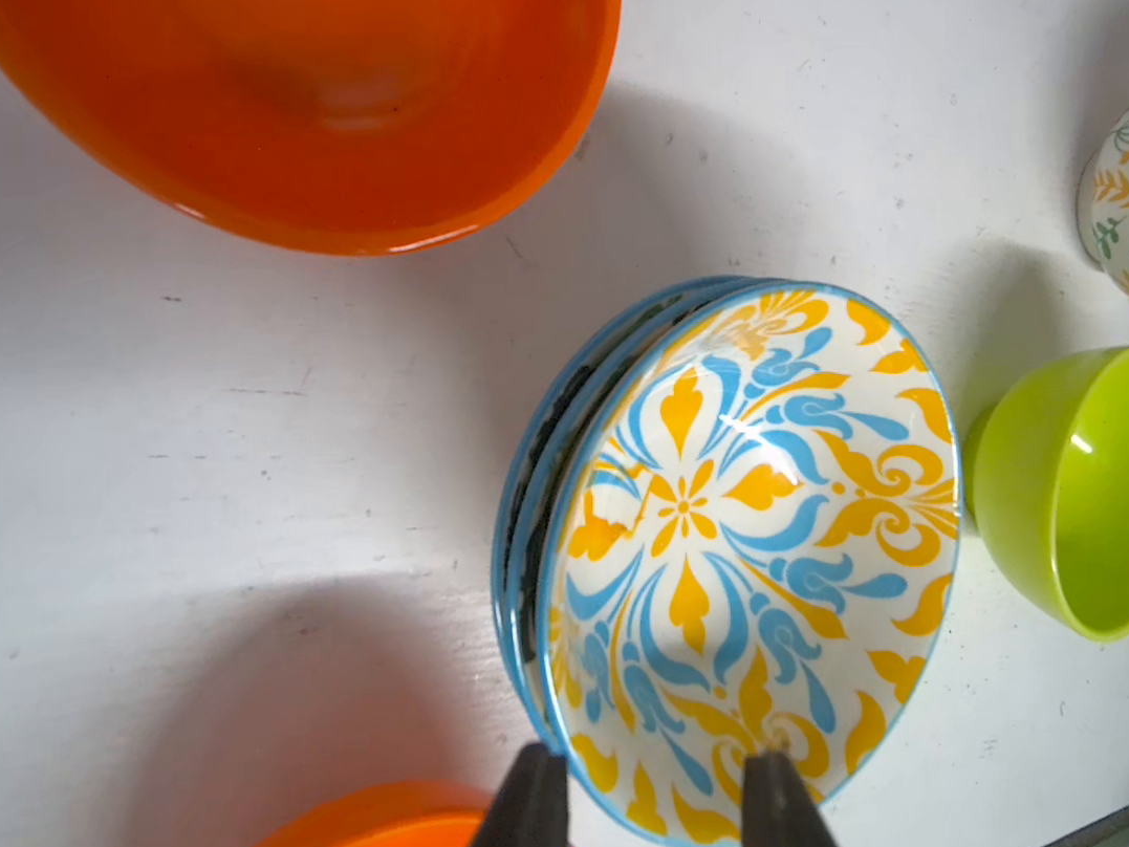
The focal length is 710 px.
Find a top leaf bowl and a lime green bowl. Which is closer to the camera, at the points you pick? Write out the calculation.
Top leaf bowl: pixel (754, 535), depth ≈ 20.9 cm
Lime green bowl: pixel (1047, 460), depth ≈ 25.5 cm
Comparison: 20.9 < 25.5
Closer: top leaf bowl
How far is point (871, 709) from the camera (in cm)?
18.5
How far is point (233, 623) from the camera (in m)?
0.17
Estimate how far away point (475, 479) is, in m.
0.20
